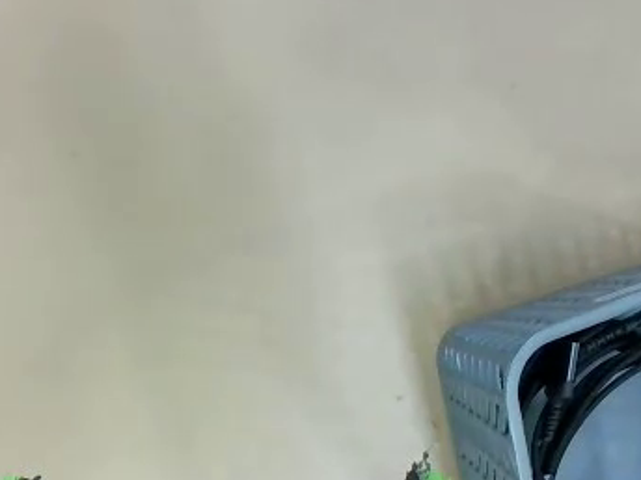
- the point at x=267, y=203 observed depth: 36 cm
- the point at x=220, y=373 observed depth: 35 cm
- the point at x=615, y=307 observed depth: 25 cm
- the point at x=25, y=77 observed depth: 34 cm
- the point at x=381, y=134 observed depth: 37 cm
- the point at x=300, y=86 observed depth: 36 cm
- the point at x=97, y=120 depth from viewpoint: 35 cm
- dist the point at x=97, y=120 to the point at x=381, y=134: 15 cm
